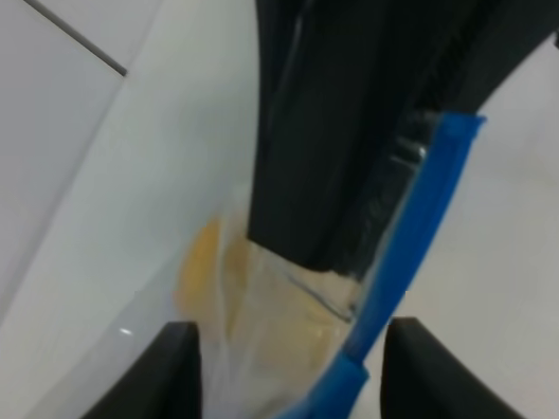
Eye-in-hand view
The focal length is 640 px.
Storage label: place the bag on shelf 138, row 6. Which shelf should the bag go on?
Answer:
The bag should go on shelf 138.
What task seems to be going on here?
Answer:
A gripper seems to be handling a clear plastic bag by its top edge, perhaps to open or close it.
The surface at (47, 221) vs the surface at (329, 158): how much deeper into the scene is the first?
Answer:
428 mm
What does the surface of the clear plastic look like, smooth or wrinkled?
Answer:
The clear plastic looks wrinkled, with creases and shiny highlights.
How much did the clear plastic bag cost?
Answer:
I can't tell what the bag cost from this photo.
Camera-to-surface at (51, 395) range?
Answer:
424 mm
